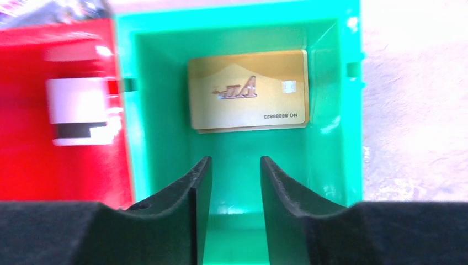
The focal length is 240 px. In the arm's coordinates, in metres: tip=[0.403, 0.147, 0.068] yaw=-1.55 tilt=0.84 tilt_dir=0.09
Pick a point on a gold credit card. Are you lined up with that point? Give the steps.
Gold credit card: pixel (249, 88)
Going straight down, the gripper lands at: (241, 151)
Gap right in the picture ≈ 0.007 m
Gap up in the picture ≈ 0.050 m
Picture right, in the arm's axes = (cos(yaw), sin(yaw)) = (cos(-1.55), sin(-1.55)) = (0.021, -1.000)
Picture up, in the arm's axes = (-sin(yaw), cos(yaw)) = (1.000, 0.021)
Move = gap right × picture right + gap up × picture up = 0.007 × (0.021, -1.000) + 0.050 × (1.000, 0.021) = (0.050, -0.006) m
Target = tip + move = (0.403, 0.147) + (0.050, -0.006) = (0.453, 0.141) m
Length of the move = √(0.050² + (-0.006)²) = 0.050 m
Lined up (within 0.02 m)? 0.050 ≥ 0.02, so no
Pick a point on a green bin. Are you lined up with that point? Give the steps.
Green bin: pixel (166, 37)
Going straight down, the gripper lands at: (241, 151)
Gap right in the picture ≈ -0.038 m
Gap up in the picture ≈ 0.072 m
Picture right, in the arm's axes = (cos(yaw), sin(yaw)) = (cos(-1.55), sin(-1.55)) = (0.021, -1.000)
Picture up, in the arm's axes = (-sin(yaw), cos(yaw)) = (1.000, 0.021)
Move = gap right × picture right + gap up × picture up = -0.038 × (0.021, -1.000) + 0.072 × (1.000, 0.021) = (0.071, 0.040) m
Target = tip + move = (0.403, 0.147) + (0.071, 0.040) = (0.474, 0.187) m
Length of the move = √(0.071² + 0.040²) = 0.081 m
Lined up (within 0.02 m)? 0.081 ≥ 0.02, so no
